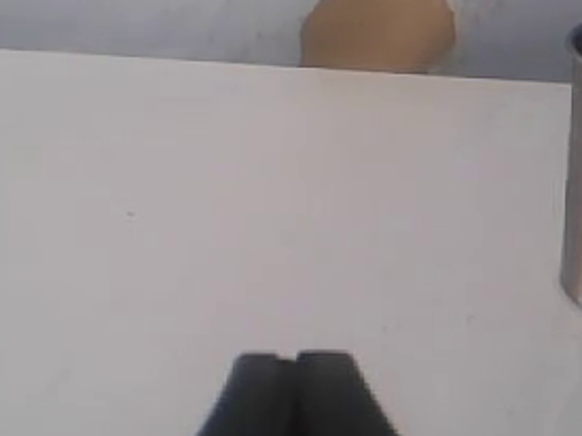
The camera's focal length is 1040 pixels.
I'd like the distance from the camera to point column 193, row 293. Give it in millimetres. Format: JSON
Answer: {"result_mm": 499}
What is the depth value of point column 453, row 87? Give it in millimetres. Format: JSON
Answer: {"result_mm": 741}
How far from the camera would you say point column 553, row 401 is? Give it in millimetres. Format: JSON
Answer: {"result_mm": 439}
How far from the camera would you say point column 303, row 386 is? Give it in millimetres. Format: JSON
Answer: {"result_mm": 109}
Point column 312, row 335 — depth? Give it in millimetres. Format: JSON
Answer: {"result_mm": 472}
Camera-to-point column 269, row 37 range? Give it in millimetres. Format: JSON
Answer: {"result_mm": 806}
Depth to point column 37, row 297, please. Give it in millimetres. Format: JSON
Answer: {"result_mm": 490}
